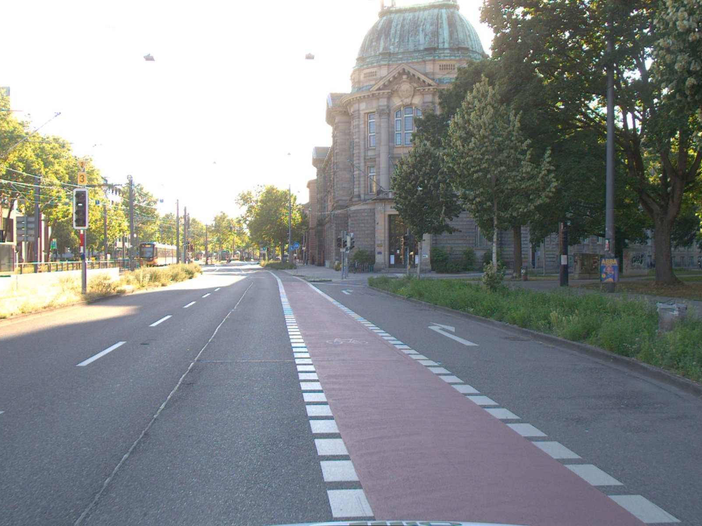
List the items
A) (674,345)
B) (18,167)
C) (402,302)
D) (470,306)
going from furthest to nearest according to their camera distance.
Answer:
1. (18,167)
2. (402,302)
3. (470,306)
4. (674,345)

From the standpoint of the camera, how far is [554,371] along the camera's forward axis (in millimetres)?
9947

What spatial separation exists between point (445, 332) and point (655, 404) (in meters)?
7.70

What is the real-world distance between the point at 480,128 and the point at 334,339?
1200cm

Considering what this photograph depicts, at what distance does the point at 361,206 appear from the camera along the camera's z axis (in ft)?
237

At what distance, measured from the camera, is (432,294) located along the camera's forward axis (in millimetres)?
24692

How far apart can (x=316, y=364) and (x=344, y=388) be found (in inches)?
70.2

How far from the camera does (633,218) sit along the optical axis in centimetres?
3734

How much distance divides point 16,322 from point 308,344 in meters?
7.29

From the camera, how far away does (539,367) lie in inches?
410

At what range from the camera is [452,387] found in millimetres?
8463

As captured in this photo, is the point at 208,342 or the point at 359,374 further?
the point at 208,342

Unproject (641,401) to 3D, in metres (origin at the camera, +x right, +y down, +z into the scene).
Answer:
(3.30, 1.50, 7.96)

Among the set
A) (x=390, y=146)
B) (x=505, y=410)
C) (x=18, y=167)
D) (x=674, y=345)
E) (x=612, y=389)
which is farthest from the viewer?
(x=18, y=167)

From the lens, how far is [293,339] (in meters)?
13.2

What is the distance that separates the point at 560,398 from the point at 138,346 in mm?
7129

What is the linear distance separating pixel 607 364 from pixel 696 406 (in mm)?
3063

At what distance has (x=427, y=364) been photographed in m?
10.2

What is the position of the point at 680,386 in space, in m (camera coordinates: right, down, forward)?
(4.19, 1.49, 8.91)

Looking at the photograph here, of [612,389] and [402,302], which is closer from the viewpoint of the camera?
[612,389]

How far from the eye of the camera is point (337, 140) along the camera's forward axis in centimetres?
7954

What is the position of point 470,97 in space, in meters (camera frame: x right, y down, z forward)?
(4.03, -5.33, 23.88)

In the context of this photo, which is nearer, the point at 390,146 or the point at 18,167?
the point at 390,146
